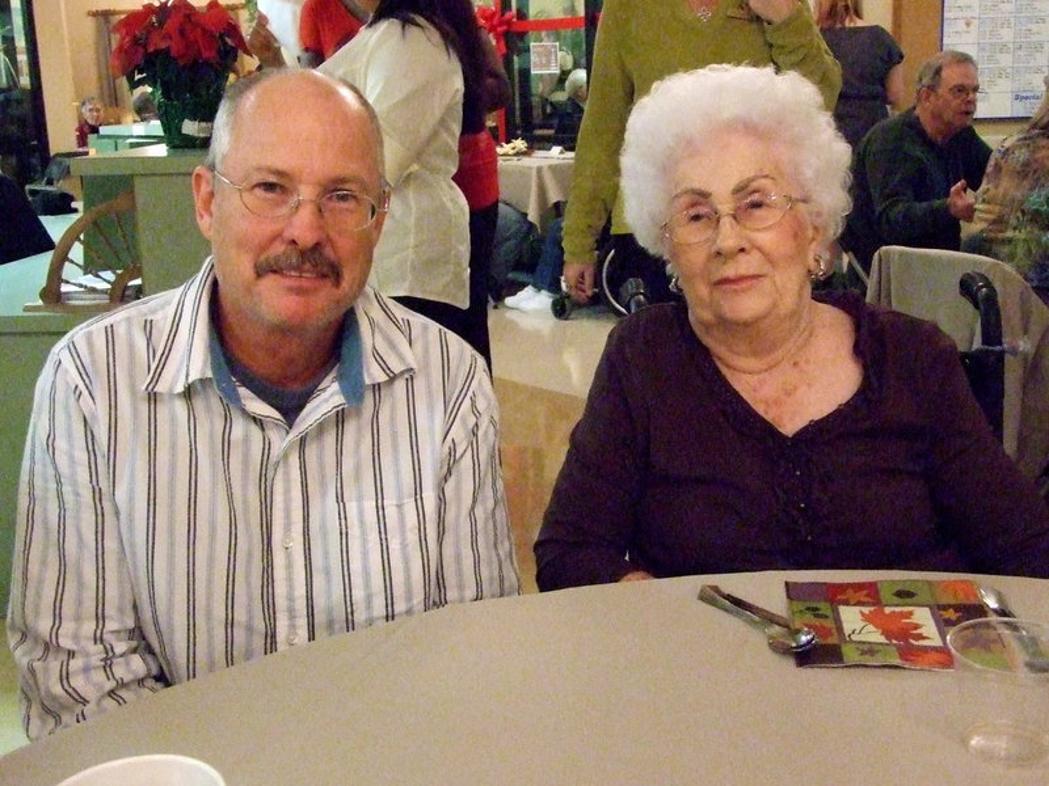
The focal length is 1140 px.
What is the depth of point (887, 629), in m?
1.119
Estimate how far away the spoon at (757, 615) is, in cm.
106.1
